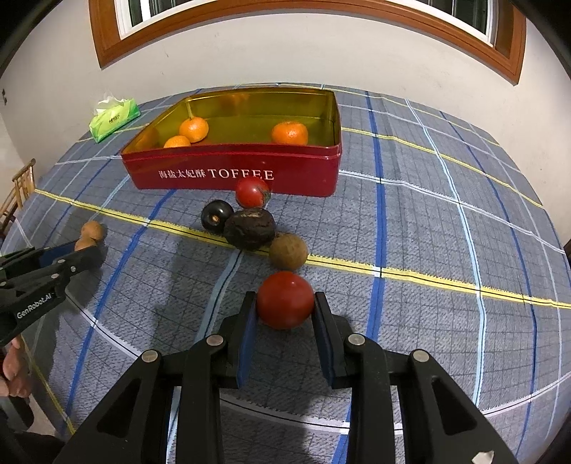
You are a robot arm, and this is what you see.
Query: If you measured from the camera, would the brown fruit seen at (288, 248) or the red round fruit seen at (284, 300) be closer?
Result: The red round fruit.
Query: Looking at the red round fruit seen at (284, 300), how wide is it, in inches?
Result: 1.2 inches.
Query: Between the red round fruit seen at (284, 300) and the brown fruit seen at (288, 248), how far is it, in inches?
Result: 1.7 inches.
